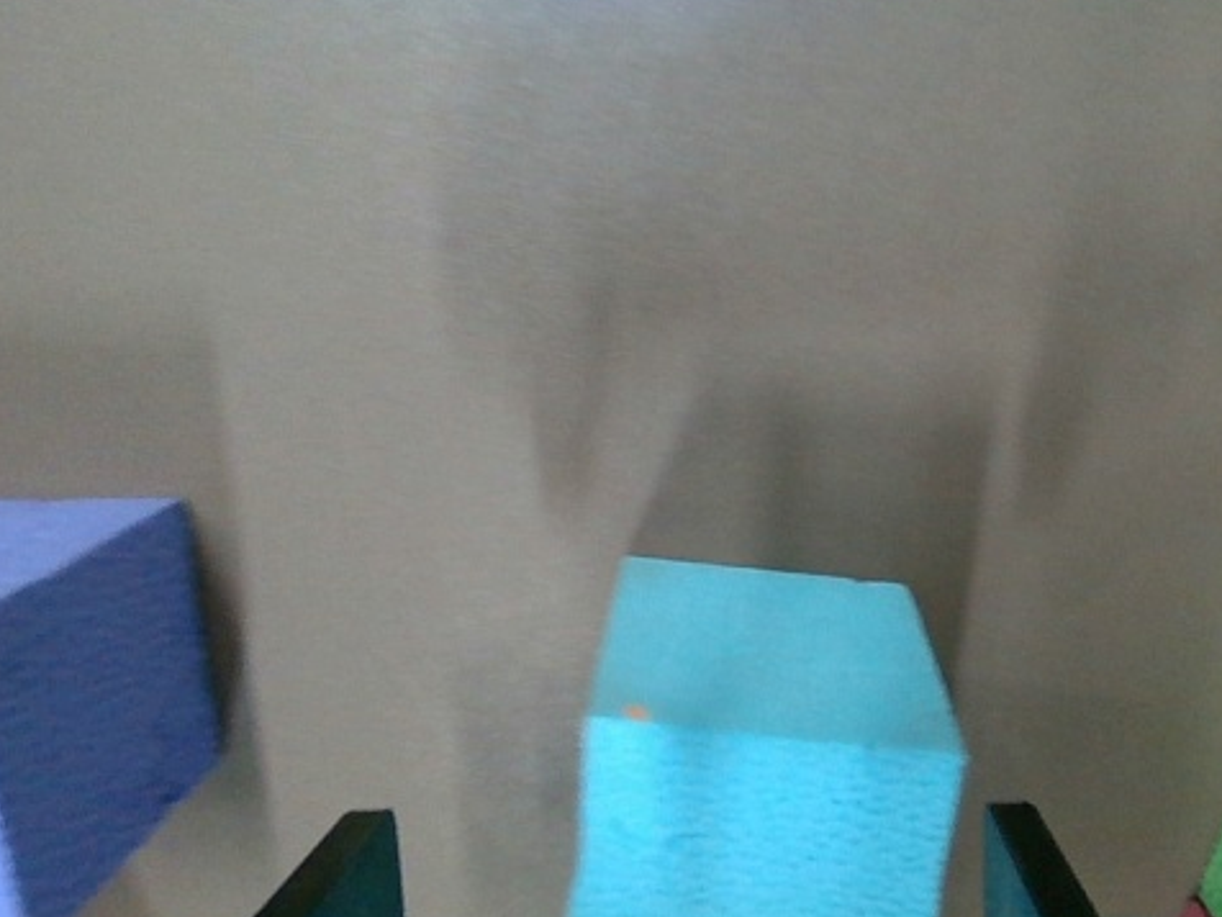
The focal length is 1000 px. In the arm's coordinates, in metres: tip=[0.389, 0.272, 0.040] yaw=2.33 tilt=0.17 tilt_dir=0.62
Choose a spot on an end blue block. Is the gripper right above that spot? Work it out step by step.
End blue block: pixel (763, 766)
Where the gripper would land: (694, 820)
Gap right in the image ≈ 0.011 m
Gap up in the image ≈ 0.024 m
Image right, in the arm's axes = (cos(yaw), sin(yaw)) = (cos(2.33), sin(2.33)) = (-0.688, 0.725)
Image up, in the arm's axes = (-sin(yaw), cos(yaw)) = (-0.725, -0.688)
Move = gap right * image right + gap up * image up = 0.011 * (-0.688, 0.725) + 0.024 * (-0.725, -0.688) = (-0.025, -0.009) m
New position = tip + move = (0.389, 0.272) + (-0.025, -0.009) = (0.364, 0.263) m
Length of the move = sqrt((-0.025)^2 + (-0.009)^2) = 0.027 m
Lined up (within 0.02 m)? 0.027 >= 0.02, so no
